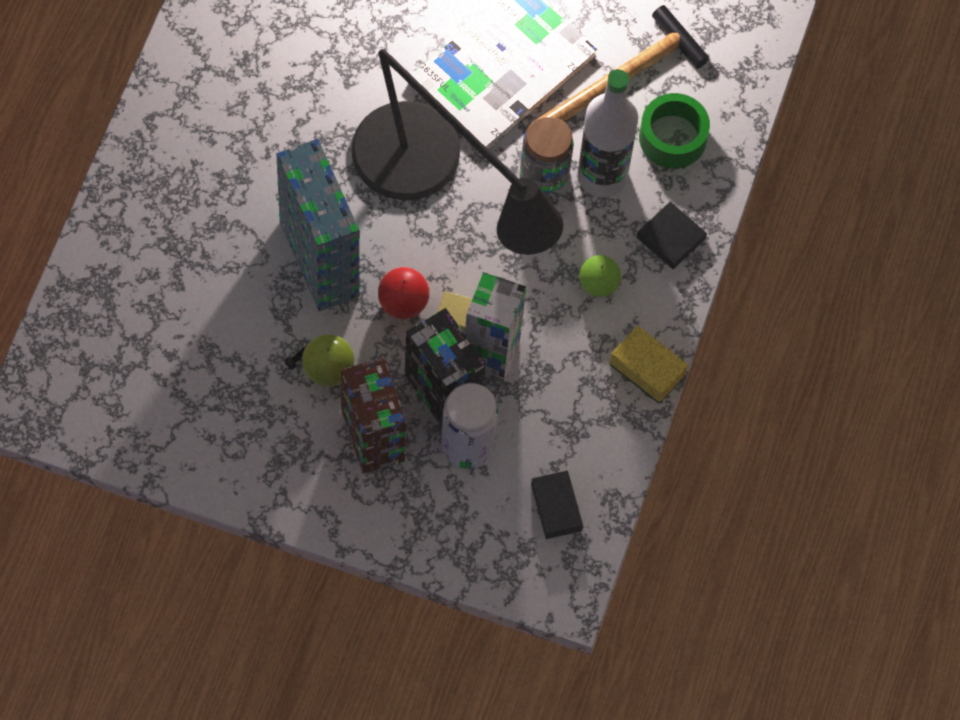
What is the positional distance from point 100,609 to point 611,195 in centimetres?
118.4

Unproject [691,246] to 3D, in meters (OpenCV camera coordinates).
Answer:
(0.312, -0.167, 4.645)

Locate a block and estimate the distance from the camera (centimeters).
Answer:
(556, 504), 447.0 centimeters

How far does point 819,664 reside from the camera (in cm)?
523.6

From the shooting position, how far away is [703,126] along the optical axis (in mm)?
4695

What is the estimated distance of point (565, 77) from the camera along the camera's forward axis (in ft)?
15.599

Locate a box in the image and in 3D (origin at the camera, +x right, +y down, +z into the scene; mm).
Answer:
[496,323], at (23, -51, 4392)

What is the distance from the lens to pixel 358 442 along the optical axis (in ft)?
14.580

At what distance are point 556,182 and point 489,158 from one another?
27.7 cm

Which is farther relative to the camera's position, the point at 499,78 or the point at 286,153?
the point at 499,78

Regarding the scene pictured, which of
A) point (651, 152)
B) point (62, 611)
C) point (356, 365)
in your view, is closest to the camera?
point (356, 365)

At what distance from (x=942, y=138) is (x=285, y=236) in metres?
1.504

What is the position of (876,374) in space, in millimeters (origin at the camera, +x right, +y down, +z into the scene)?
(686, 25, 5449)

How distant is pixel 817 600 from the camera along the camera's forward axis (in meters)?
5.281

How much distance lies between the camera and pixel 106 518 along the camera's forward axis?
17.361 ft

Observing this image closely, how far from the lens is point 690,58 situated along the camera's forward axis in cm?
477.4

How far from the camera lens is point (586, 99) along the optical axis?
4.733 meters

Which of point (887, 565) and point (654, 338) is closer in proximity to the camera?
point (654, 338)

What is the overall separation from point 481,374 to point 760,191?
4.214 ft
